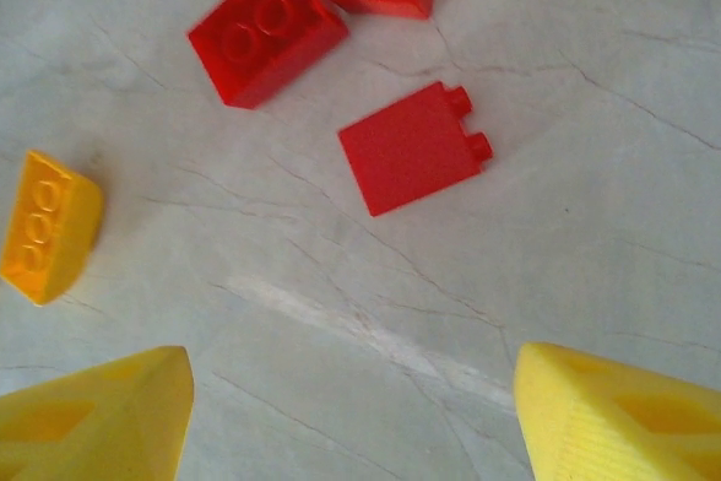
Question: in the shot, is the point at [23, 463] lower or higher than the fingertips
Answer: lower

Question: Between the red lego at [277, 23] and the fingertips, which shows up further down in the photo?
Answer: the fingertips

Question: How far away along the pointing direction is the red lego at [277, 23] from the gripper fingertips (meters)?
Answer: 0.102 m

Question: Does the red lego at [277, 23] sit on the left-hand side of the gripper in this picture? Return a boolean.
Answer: true

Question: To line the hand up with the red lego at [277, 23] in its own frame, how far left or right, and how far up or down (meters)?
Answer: left 0.024 m, up 0.051 m

